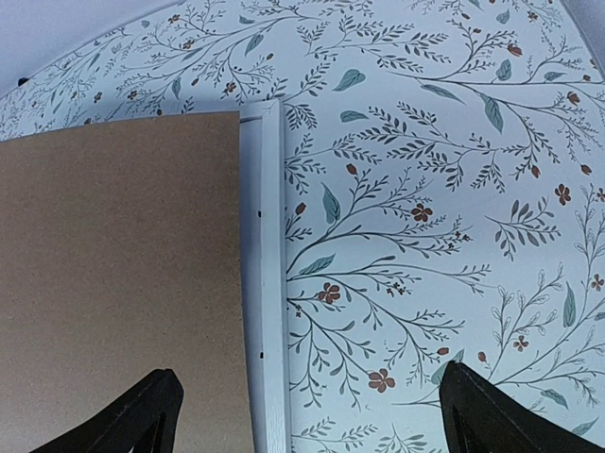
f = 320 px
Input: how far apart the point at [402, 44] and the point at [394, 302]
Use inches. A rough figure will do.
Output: 9 in.
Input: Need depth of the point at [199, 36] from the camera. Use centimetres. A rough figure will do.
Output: 32 cm.
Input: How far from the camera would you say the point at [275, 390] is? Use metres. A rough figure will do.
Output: 0.22 m.
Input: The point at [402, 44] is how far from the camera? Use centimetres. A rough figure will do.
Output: 26 cm.
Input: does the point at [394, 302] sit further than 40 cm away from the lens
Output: No.
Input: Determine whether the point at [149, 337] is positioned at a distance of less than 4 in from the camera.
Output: No.
